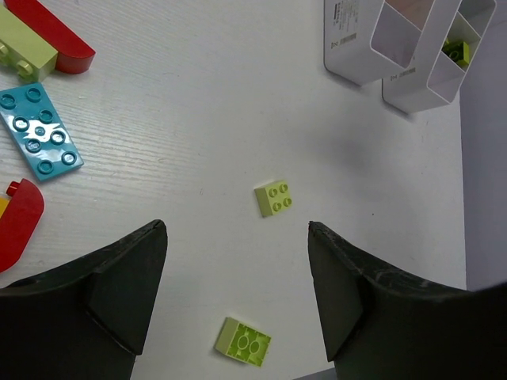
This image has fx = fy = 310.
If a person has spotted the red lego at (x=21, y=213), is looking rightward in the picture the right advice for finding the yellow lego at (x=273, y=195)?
yes
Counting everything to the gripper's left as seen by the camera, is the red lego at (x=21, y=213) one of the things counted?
yes
